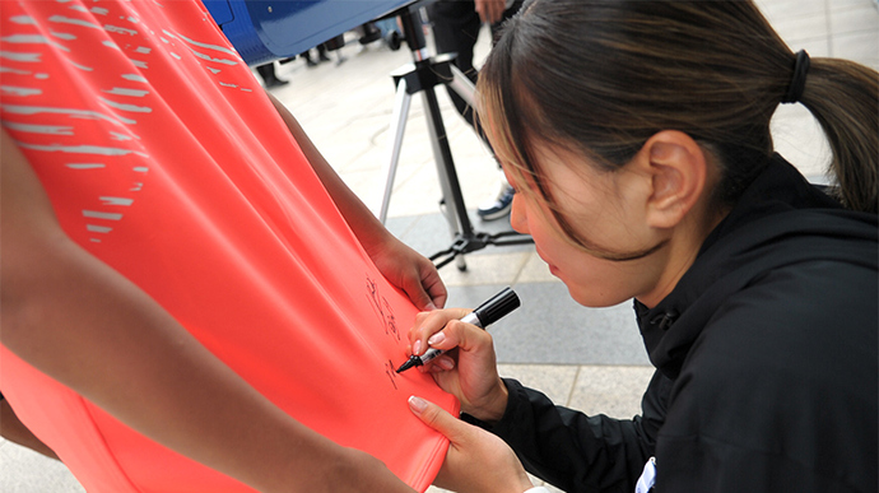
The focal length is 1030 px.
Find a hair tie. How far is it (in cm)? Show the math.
Position in the image: (798, 78)
Edges: (790, 102), (804, 50)
Apparent size = √((804 - 790)² + (102 - 50)²) = 54 px
Real size ≈ 4.0 cm
Depth = focal length · real size / apparent size = 1030 · 4.0 / 54 = 76.3 cm
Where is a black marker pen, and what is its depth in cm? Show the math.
Position in the image: (474, 319)
Edges: (398, 372), (515, 294)
Apparent size = √((515 - 398)² + (372 - 294)²) = 141 px
Real size ≈ 13.0 cm
Depth = focal length · real size / apparent size = 1030 · 13.0 / 141 = 95.0 cm
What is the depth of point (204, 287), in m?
0.698
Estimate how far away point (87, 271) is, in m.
0.622
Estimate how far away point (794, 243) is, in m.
0.727
